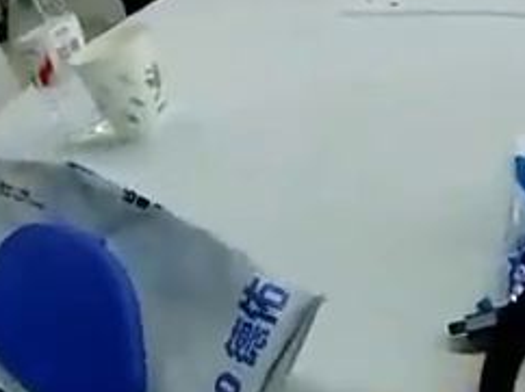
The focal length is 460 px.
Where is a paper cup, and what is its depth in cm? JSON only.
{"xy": [116, 68], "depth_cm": 33.1}
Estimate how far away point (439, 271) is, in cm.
18.9
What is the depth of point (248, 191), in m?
0.28
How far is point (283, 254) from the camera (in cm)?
22.8
